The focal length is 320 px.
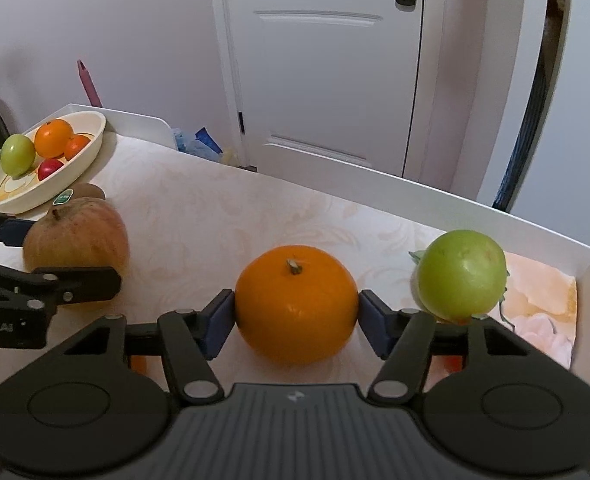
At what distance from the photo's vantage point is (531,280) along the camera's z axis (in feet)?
0.573

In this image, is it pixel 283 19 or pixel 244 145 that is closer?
pixel 283 19

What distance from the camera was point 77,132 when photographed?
365mm

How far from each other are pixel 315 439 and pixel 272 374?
0.119 m

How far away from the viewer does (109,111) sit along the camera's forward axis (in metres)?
0.334

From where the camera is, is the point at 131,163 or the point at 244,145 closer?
the point at 131,163

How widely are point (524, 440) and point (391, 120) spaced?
3.824 feet

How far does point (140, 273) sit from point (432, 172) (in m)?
1.138

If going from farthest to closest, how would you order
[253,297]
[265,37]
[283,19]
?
[265,37] → [283,19] → [253,297]

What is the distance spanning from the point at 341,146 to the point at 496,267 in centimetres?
118.5

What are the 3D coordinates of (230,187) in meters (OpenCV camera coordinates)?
(-0.054, -0.043, 0.264)

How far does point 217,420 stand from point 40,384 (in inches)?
1.59

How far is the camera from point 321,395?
0.058 metres

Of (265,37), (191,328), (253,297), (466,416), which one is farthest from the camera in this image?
(265,37)

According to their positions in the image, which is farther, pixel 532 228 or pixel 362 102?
pixel 362 102

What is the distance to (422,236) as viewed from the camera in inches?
8.38

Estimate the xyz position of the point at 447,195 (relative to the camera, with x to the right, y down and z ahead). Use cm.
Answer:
(9.9, -2.8, 19.1)

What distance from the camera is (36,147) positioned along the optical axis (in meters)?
0.305

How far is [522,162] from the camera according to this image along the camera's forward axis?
0.220 meters

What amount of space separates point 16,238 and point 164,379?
141mm

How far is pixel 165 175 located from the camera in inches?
11.21

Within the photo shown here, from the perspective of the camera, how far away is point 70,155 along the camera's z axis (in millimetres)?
289

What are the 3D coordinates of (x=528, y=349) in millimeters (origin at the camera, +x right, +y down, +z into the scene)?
(60, 29, 64)
